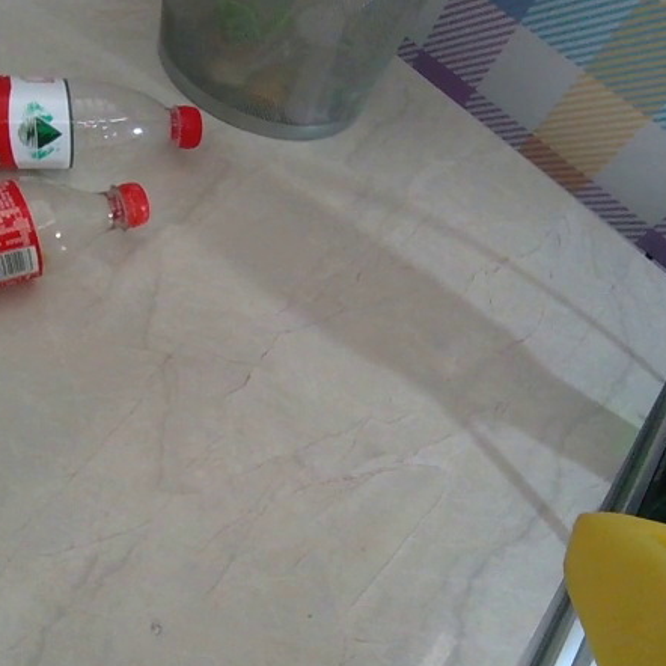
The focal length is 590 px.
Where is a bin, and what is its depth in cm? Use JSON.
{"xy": [288, 50], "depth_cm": 47.0}
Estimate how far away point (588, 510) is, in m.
0.418
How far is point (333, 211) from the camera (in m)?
0.510
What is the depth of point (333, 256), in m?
0.481
